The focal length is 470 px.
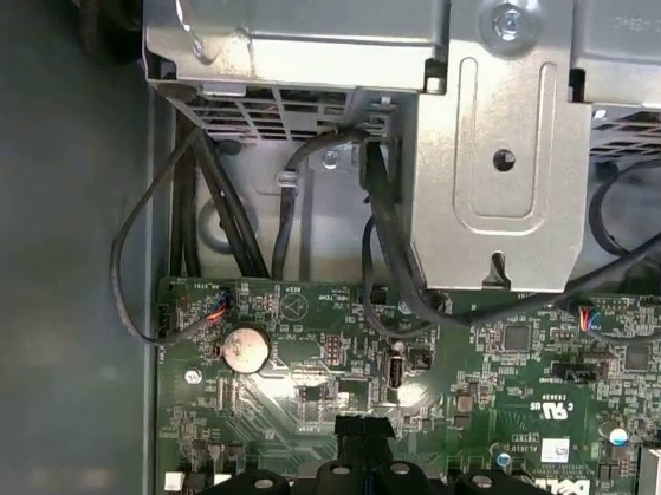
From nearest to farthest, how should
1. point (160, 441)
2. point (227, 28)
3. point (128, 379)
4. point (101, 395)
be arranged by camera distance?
1. point (227, 28)
2. point (101, 395)
3. point (128, 379)
4. point (160, 441)

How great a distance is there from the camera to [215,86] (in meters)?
0.131

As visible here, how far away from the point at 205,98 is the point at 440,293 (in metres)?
0.127

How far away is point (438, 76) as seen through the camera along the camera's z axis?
12.9 cm

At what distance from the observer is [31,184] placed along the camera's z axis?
4.61 inches

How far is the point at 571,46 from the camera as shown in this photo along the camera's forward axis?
0.421 ft

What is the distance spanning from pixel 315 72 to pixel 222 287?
0.114 meters

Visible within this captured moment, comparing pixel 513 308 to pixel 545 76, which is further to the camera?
pixel 513 308

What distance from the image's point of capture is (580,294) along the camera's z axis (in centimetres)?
21.4

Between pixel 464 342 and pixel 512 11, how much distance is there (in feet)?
0.460

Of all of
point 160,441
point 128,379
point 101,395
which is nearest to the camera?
point 101,395

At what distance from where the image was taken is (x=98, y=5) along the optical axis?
0.136m

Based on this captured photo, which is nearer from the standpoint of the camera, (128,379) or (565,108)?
(565,108)

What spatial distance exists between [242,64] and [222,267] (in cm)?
12.0

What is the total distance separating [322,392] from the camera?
213 millimetres

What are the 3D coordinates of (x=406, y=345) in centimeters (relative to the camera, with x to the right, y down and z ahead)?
(3.5, 4.5, 21.3)

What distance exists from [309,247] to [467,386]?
3.89 inches

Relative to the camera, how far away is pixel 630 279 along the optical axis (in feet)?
0.742

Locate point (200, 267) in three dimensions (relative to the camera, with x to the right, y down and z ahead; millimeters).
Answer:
(-63, 10, 226)

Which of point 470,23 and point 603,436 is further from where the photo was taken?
point 603,436

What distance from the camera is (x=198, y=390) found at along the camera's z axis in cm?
21.2

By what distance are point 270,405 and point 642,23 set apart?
195 millimetres

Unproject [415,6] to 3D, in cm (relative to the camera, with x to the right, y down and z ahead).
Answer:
(2.3, -6.4, 12.4)
